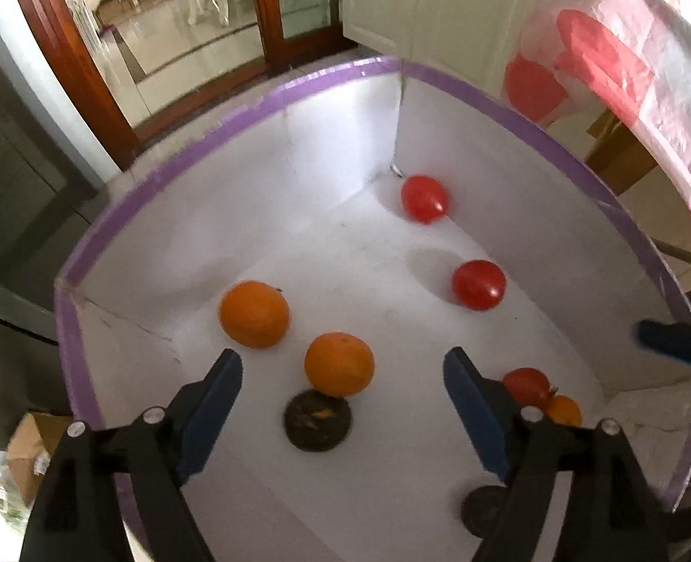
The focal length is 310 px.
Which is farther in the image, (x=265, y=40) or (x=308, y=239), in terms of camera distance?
(x=265, y=40)

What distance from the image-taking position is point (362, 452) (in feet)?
0.578

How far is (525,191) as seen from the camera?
16.5 centimetres

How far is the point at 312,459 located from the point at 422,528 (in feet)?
0.309

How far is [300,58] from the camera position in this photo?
3.620 ft

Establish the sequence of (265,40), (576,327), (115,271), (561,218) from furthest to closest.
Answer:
(265,40), (576,327), (561,218), (115,271)

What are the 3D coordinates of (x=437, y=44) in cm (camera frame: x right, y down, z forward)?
(29.4, -75.1, 72.4)

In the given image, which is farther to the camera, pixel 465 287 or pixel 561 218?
pixel 465 287

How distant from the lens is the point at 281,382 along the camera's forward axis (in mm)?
193

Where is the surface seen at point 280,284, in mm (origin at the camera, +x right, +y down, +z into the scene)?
(-47, 3, 218)

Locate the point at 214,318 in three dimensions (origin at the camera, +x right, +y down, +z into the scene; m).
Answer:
(-0.096, 0.028, 0.209)

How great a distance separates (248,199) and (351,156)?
0.272 ft

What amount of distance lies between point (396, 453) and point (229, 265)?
0.173 metres

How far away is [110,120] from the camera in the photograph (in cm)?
76.0

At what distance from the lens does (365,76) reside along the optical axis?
157 mm

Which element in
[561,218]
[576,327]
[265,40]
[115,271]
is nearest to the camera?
[115,271]

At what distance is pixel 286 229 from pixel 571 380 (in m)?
0.260

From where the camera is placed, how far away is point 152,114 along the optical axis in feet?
3.348

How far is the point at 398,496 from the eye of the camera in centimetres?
16.4

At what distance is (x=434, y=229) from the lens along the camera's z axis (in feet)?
0.775

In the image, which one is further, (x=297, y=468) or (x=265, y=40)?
(x=265, y=40)

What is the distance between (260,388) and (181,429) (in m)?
0.131

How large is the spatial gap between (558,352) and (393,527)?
7.14 inches
